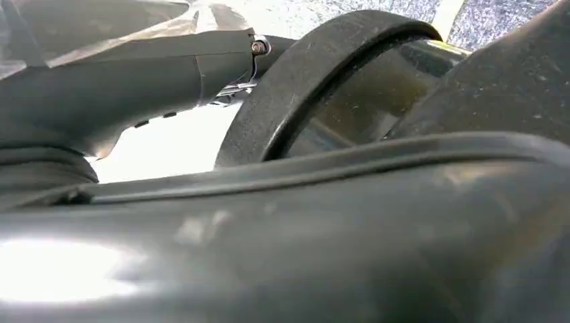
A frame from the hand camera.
Pixel [292, 77] appears at a camera distance of 6.8 cm.
Pixel [430, 70] appears at a camera distance of 6.3 cm.
Pixel [263, 126] appears at a camera distance of 6.7 cm.
Pixel [540, 92] appears at a camera distance of 4.7 cm.
Pixel [312, 104] appears at a camera distance of 6.5 cm.
Pixel [332, 44] appears at a camera distance of 6.8 cm.
The distance separating pixel [540, 92] and pixel [292, 77] is roughly 4.6 cm.
